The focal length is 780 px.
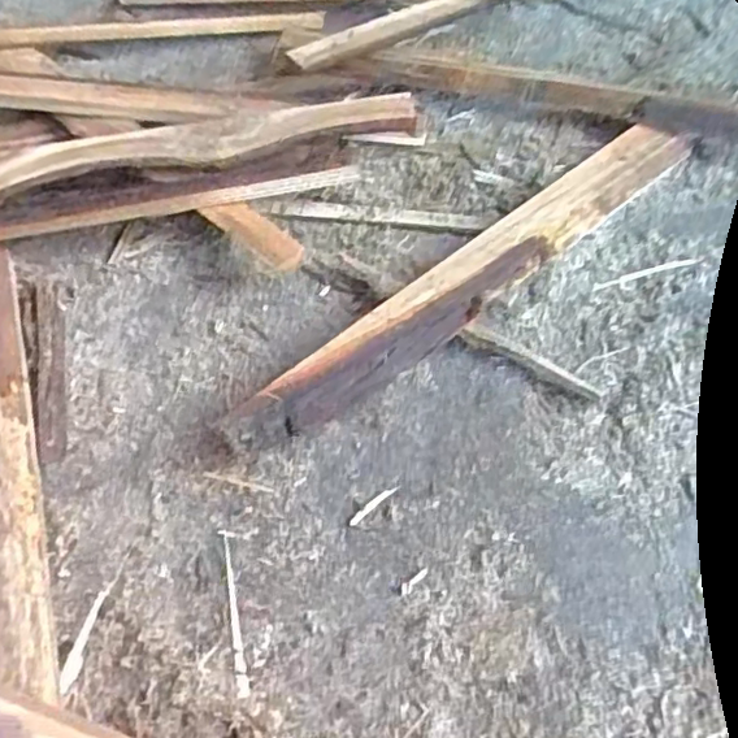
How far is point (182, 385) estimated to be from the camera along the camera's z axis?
602mm

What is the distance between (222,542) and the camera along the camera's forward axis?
530 millimetres

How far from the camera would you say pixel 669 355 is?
1.915 feet

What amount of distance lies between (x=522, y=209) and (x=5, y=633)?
48.6 centimetres

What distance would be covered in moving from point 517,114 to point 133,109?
0.35m

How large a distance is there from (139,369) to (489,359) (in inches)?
10.71

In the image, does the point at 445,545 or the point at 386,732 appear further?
the point at 445,545

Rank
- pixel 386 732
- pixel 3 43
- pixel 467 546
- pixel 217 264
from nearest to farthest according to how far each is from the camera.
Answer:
1. pixel 386 732
2. pixel 467 546
3. pixel 217 264
4. pixel 3 43

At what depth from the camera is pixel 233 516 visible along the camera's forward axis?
54.1 cm

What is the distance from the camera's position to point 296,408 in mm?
547

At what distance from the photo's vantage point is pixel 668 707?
457mm

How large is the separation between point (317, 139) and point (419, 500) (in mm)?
336

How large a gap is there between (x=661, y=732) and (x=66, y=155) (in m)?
0.63

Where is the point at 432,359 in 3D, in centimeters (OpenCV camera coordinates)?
(4.7, -0.7, 58.6)

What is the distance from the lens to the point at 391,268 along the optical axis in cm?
64.8

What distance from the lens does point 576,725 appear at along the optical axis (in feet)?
1.48

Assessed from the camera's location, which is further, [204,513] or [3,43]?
[3,43]

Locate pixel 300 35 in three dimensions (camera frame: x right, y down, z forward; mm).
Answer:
(-69, -335, 782)

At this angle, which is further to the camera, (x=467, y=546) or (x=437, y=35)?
(x=437, y=35)

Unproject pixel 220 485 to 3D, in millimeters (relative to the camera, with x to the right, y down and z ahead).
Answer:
(-105, 82, 552)

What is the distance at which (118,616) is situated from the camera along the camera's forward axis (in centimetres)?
50.3

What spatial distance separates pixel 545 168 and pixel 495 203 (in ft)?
0.18

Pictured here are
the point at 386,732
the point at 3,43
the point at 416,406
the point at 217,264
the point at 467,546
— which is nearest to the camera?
the point at 386,732
